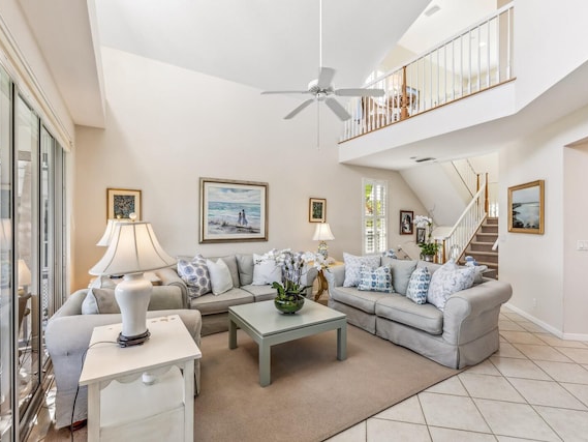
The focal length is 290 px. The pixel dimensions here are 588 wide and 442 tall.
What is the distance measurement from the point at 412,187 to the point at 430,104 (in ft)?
10.7

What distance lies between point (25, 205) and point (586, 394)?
170 inches

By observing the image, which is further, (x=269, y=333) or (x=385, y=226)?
(x=385, y=226)

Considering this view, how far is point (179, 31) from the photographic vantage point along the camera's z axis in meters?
3.99

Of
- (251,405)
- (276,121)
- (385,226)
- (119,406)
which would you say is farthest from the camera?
(385,226)

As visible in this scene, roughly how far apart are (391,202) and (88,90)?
18.8 feet

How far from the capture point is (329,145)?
18.4 feet

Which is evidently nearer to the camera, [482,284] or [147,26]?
[482,284]

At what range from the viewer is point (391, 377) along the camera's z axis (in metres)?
2.48

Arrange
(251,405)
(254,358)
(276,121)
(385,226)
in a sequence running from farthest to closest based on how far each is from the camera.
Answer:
(385,226)
(276,121)
(254,358)
(251,405)

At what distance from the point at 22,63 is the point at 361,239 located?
546 centimetres

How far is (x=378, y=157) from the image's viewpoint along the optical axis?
17.3ft

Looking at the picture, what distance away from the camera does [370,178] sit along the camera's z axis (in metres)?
6.24

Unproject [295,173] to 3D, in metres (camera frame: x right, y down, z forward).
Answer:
(0.03, -0.85, 5.20)

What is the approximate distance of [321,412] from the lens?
2.04m

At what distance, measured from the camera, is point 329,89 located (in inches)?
107

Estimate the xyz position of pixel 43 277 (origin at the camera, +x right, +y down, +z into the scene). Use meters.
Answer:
(-2.11, 0.48, 2.52)

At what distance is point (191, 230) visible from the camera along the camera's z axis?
4325mm

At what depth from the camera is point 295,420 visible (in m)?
1.96

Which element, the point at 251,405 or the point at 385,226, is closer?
the point at 251,405

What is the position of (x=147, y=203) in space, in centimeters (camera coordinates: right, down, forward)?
(-200, -24, 404)

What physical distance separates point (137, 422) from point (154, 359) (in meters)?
0.35

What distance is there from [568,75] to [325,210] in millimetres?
3792
